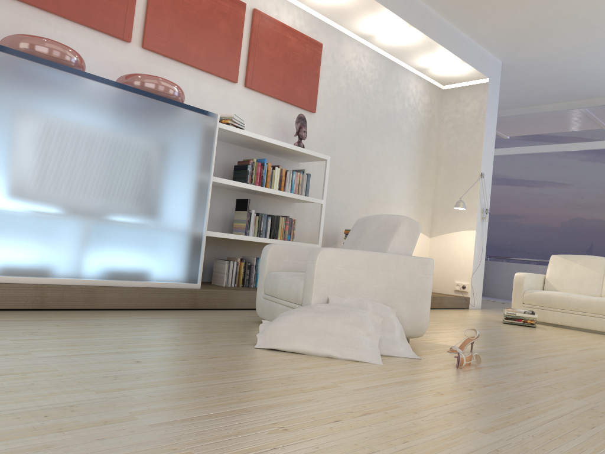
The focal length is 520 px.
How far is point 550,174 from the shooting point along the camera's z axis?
13384 mm

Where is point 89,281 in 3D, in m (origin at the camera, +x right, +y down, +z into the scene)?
(-1.42, 0.36, 3.50)

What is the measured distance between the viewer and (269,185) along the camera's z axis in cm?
495

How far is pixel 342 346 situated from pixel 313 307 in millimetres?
328

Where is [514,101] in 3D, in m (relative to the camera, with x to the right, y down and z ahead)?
(3.75, -2.22, 9.26)

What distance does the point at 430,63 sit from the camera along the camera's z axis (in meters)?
7.04

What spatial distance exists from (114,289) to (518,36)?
590 cm

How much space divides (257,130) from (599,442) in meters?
4.24

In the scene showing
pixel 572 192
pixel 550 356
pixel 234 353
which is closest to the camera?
pixel 234 353

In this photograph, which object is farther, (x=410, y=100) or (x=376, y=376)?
(x=410, y=100)

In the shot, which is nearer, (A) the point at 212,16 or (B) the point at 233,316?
(B) the point at 233,316

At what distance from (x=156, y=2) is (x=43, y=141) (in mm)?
1869

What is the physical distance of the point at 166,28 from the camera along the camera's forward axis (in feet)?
14.9

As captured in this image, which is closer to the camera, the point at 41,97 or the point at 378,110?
the point at 41,97

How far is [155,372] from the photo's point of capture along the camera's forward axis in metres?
2.06

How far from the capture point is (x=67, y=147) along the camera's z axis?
133 inches

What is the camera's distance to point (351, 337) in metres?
2.78

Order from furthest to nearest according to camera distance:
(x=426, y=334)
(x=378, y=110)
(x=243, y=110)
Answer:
(x=378, y=110), (x=243, y=110), (x=426, y=334)

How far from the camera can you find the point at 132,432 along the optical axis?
140 centimetres

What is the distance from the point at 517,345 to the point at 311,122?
322cm

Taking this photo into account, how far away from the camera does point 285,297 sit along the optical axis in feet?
10.9

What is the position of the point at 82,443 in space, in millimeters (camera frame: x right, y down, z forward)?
(-543, 534, 1292)

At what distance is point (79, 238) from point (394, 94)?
4.82 meters
